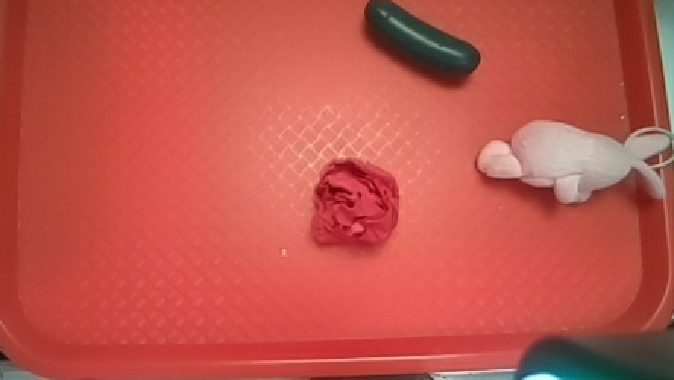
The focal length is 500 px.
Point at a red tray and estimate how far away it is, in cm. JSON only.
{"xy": [176, 304], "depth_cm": 29.4}
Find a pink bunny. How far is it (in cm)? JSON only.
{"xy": [568, 160], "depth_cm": 27.0}
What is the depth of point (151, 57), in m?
0.306
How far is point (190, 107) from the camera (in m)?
0.304
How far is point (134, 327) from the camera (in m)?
0.292
